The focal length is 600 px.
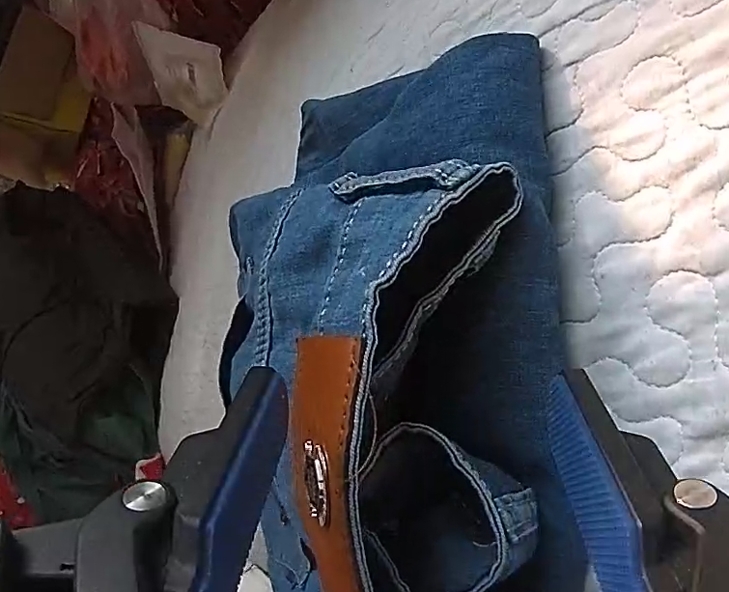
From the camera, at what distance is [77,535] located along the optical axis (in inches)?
3.06

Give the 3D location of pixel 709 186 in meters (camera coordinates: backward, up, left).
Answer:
(-0.132, 0.026, -0.088)

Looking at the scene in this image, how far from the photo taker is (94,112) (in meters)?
1.061

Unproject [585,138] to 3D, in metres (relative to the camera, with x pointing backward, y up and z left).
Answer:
(-0.172, 0.048, -0.069)

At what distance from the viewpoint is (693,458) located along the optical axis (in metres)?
0.132

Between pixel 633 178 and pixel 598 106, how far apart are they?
0.029 m

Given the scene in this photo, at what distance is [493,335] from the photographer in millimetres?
176

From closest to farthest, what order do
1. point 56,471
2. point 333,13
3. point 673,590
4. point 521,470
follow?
point 673,590 → point 521,470 → point 333,13 → point 56,471

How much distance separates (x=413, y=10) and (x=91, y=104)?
3.288ft

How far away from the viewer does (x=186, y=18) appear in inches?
27.88

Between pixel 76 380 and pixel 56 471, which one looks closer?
pixel 76 380

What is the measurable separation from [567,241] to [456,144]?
0.156 feet

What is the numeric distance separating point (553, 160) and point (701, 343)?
0.080m

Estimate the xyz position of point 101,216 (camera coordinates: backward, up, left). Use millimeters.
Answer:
(-959, 127, 459)

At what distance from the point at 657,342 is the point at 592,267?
3.2cm

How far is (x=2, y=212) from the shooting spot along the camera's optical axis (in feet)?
3.067

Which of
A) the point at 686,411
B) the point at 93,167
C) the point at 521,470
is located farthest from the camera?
the point at 93,167

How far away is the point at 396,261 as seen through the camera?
153mm

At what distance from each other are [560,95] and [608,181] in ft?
0.130

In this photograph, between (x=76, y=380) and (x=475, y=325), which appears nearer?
(x=475, y=325)

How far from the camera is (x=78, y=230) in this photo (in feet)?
3.005

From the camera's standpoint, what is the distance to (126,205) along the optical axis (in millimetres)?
1076

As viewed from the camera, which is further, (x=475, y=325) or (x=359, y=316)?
(x=475, y=325)
